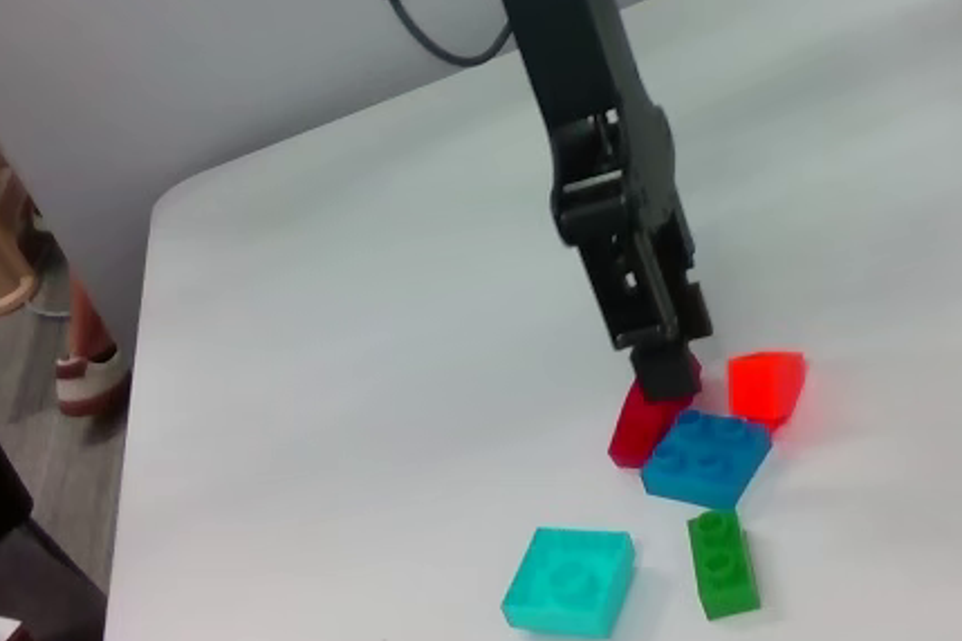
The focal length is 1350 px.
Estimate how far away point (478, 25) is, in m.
0.811
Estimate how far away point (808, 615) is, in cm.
38.1
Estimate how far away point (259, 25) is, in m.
0.776
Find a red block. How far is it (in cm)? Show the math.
Location: (768, 386)
Endpoints: (727, 391), (801, 391)
Size in pixels = 801 - 727 = 74 px
True size ~ 2.5 cm
Distance = focal length * true size / size in pixels = 1350 * 2.5 / 74 = 45.6 cm
